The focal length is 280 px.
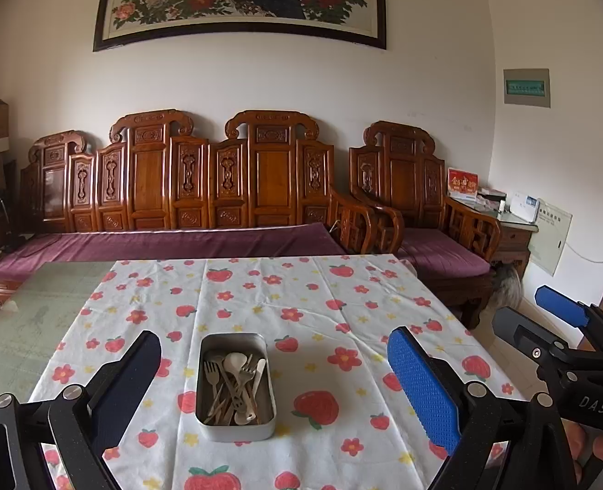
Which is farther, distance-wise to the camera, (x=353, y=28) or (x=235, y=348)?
(x=353, y=28)

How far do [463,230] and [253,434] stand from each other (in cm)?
162.0

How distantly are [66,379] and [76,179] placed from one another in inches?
56.75

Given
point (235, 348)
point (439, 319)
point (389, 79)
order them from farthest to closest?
1. point (389, 79)
2. point (439, 319)
3. point (235, 348)

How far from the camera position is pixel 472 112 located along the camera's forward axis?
1.652 m

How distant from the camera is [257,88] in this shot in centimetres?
139.8

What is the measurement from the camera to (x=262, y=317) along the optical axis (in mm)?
649

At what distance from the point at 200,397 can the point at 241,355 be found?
5.11 inches

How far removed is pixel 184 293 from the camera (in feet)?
2.309

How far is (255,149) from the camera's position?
146.8 centimetres

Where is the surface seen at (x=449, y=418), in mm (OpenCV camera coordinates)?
(47, 52, 66)

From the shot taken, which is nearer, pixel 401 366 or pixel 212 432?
pixel 401 366

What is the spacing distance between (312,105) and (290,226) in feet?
2.359

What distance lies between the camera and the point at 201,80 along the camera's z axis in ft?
4.314

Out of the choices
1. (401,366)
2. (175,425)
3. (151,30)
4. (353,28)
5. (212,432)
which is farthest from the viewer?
(353,28)

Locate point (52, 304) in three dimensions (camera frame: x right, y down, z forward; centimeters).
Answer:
(-70.0, 16.8, 55.6)

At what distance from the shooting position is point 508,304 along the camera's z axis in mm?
1534

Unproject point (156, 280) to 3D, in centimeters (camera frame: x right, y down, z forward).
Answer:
(-42.2, 10.4, 74.7)

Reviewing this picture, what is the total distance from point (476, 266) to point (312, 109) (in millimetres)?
1221

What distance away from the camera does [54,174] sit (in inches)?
48.30

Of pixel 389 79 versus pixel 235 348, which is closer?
pixel 235 348

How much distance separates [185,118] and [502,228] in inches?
70.31

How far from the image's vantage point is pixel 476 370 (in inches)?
19.65
